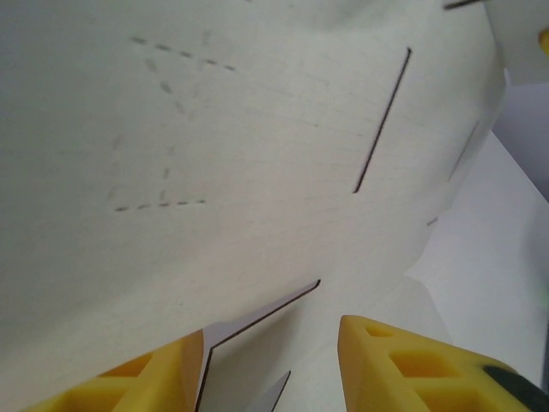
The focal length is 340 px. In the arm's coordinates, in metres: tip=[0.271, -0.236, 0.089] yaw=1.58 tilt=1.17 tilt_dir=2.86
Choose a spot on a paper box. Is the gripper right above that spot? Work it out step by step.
Paper box: pixel (257, 154)
Where the gripper would land: (268, 334)
Offset right in the image ≈ -0.030 m
Offset up in the image ≈ 0.020 m
Image right, in the arm's axes = (cos(yaw), sin(yaw)) = (cos(1.58), sin(1.58)) = (-0.009, 1.000)
Image up, in the arm's axes = (-sin(yaw), cos(yaw)) = (-1.000, -0.009)
Move = offset right × image right + offset up × image up = -0.030 × (-0.009, 1.000) + 0.020 × (-1.000, -0.009) = (-0.020, -0.030) m
Goal = tip + move = (0.271, -0.236) + (-0.020, -0.030) = (0.251, -0.266) m
Distance to move = √((-0.020)² + (-0.030)²) = 0.036 m
Lined up (within 0.02 m)? 0.036 ≥ 0.02, so no
